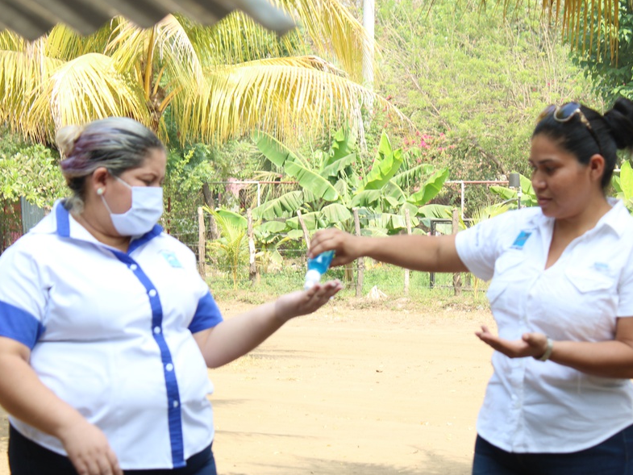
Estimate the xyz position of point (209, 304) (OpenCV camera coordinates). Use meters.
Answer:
(-0.32, 0.20, 2.51)

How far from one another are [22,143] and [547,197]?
12995 mm

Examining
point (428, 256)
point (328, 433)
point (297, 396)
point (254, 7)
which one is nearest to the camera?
point (254, 7)

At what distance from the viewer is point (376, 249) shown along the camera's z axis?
2.64 metres

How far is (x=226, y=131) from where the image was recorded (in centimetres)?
1035

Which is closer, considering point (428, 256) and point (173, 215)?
point (428, 256)

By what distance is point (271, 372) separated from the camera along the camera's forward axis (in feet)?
30.1

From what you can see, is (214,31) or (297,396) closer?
(297,396)

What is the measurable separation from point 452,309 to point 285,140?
386cm

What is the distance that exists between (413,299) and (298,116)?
480 cm

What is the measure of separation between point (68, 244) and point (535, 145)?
1.29 meters

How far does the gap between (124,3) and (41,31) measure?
2.06ft

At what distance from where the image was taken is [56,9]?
114 inches

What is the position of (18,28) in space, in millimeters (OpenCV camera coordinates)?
(-1124, -787, 3201)

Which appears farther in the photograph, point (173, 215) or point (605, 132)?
point (173, 215)

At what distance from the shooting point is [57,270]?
213 centimetres

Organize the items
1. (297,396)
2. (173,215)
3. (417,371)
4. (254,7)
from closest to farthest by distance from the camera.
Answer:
(254,7) < (297,396) < (417,371) < (173,215)

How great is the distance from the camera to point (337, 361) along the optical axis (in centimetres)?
976

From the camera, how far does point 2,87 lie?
10.2m

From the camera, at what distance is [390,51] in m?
28.1

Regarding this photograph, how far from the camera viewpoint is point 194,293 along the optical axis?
2.38m

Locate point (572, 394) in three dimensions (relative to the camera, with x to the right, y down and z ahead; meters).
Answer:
(0.67, 0.41, 2.23)

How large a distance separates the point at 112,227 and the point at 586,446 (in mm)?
1378
